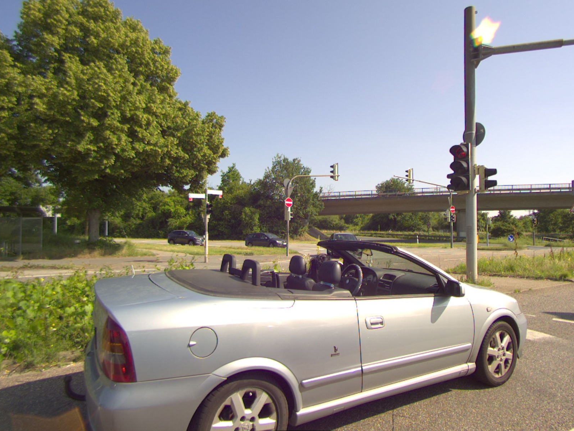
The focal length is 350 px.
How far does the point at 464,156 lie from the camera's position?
333 inches

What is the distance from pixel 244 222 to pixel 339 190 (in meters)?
16.4

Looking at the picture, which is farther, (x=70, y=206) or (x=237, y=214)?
(x=237, y=214)

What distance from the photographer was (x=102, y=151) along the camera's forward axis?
16967 millimetres

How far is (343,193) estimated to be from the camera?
56.0m

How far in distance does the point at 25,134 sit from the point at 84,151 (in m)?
2.64

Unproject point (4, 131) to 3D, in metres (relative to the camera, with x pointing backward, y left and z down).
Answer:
(-16.67, 12.95, -3.69)

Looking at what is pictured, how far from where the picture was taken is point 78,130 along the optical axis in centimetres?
1887

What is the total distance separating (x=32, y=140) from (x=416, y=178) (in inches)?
1033

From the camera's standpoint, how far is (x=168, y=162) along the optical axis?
19.7 m

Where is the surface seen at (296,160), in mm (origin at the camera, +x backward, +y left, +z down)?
(-52541, -1443, -7845)

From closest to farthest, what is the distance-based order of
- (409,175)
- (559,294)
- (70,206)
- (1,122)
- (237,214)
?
(559,294)
(1,122)
(409,175)
(70,206)
(237,214)

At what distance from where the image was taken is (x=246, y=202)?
50484 millimetres

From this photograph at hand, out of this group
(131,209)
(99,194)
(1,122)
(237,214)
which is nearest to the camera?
(1,122)

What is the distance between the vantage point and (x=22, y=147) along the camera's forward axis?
56.3 ft

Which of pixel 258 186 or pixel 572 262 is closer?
pixel 572 262

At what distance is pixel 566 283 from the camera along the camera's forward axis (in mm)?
8460

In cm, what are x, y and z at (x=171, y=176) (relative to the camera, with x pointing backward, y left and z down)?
(-2299, 739, -241)

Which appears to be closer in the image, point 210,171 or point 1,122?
point 1,122

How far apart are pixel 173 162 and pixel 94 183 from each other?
5.00 meters

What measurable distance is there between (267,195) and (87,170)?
35295 millimetres

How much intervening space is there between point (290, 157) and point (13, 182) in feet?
102

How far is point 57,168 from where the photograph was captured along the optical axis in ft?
69.8
